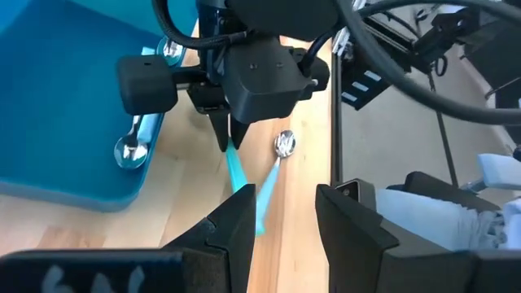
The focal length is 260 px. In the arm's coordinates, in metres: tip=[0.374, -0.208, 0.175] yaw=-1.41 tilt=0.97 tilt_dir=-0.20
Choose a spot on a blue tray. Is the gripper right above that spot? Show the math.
Blue tray: pixel (66, 37)
Where the gripper would land: (188, 255)
Offset right in the picture ≈ -0.166 m
Offset up in the picture ≈ 0.213 m
Picture right, in the arm's axes = (cos(yaw), sin(yaw)) = (cos(-1.41), sin(-1.41)) = (0.160, -0.987)
Picture up, in the arm's axes = (-sin(yaw), cos(yaw)) = (0.987, 0.160)
Move = offset right × picture right + offset up × picture up = -0.166 × (0.160, -0.987) + 0.213 × (0.987, 0.160) = (0.184, 0.198) m
Goal = tip + move = (0.374, -0.208) + (0.184, 0.198) = (0.558, -0.010) m
Length of the move = √(0.184² + 0.198²) = 0.270 m
Lined up (within 0.02 m)? 0.270 ≥ 0.02, so no
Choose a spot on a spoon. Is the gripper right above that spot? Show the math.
Spoon: pixel (285, 141)
Where the gripper would land: (188, 255)
Offset right in the picture ≈ 0.100 m
Offset up in the picture ≈ 0.142 m
Picture right, in the arm's axes = (cos(yaw), sin(yaw)) = (cos(-1.41), sin(-1.41)) = (0.160, -0.987)
Picture up, in the arm's axes = (-sin(yaw), cos(yaw)) = (0.987, 0.160)
Move = offset right × picture right + offset up × picture up = 0.100 × (0.160, -0.987) + 0.142 × (0.987, 0.160) = (0.156, -0.076) m
Goal = tip + move = (0.374, -0.208) + (0.156, -0.076) = (0.530, -0.284) m
Length of the move = √(0.156² + (-0.076)²) = 0.174 m
Lined up (within 0.02 m)? 0.174 ≥ 0.02, so no
